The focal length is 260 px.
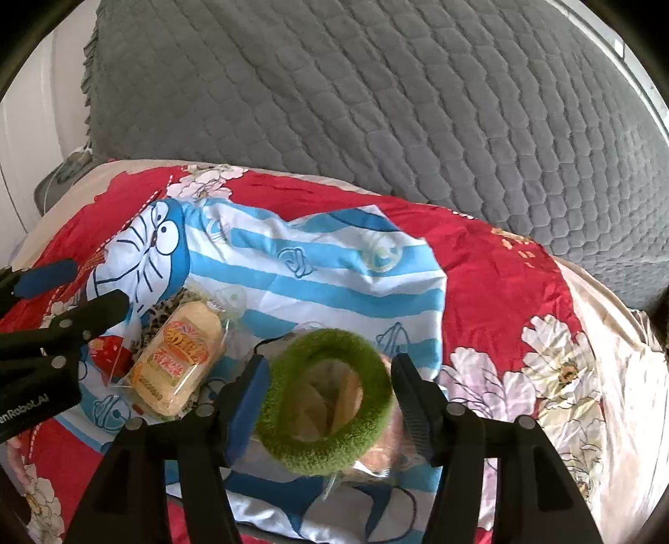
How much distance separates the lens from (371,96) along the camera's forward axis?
30.5 cm

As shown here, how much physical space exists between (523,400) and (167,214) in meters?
0.39

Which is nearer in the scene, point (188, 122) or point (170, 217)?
point (170, 217)

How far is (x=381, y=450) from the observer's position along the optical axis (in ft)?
0.36

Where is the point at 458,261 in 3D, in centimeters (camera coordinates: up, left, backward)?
(3.6, -14.3, -26.5)

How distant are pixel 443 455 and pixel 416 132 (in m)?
0.42

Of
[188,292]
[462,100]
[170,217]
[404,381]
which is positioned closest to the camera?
[404,381]

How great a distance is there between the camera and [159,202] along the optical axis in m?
0.23

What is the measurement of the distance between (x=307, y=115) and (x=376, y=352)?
380 millimetres

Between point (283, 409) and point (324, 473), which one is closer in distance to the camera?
point (324, 473)

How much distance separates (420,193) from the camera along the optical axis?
1.300 ft

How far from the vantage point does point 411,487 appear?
0.334 feet

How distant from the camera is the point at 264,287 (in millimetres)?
227

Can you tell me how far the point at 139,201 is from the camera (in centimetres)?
27.5

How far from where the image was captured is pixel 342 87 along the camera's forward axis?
0.30 m

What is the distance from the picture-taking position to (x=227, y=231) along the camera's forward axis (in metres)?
0.22

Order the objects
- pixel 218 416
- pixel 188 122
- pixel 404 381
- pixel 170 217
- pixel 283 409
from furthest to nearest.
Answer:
1. pixel 188 122
2. pixel 170 217
3. pixel 283 409
4. pixel 404 381
5. pixel 218 416

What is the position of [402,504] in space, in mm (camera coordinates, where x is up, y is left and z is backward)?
(-111, -37, -98)

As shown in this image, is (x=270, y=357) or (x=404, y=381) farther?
(x=270, y=357)

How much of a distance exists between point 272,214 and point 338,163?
214 millimetres

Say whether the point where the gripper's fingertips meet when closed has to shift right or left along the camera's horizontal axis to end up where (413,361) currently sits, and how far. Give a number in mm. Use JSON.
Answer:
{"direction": "right", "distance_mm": 54}

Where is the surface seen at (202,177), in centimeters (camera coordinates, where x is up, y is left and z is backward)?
(16.7, 18.7, -31.1)

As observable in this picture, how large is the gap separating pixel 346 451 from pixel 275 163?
1.438 ft

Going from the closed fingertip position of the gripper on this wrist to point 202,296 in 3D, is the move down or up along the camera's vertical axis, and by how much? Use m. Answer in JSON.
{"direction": "up", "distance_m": 0.034}

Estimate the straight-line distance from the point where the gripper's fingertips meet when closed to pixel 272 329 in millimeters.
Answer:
89

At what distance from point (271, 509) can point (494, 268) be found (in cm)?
31.6

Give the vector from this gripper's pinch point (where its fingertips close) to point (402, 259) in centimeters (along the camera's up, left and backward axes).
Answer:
(6.2, -5.3, -6.3)
